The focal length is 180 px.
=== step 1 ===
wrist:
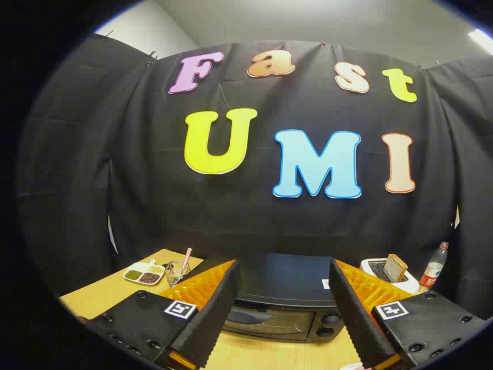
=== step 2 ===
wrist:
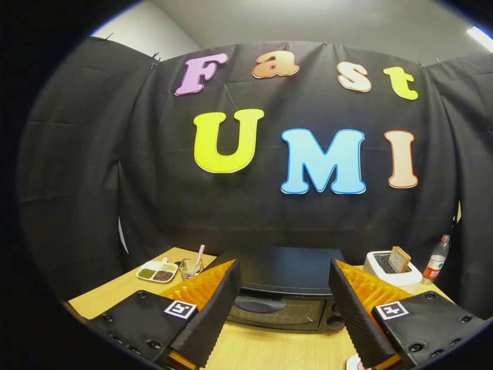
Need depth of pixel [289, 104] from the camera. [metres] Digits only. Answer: 0.676
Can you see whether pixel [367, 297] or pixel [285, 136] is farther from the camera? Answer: pixel [285, 136]
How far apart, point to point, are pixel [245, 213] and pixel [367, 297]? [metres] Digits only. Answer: 0.671
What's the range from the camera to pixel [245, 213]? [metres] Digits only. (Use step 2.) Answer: 0.732
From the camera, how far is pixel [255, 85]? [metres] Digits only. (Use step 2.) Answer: 0.707
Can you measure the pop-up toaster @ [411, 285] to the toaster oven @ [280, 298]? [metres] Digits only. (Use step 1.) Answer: 0.300
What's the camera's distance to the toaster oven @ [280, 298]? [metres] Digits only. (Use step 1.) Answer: 0.264
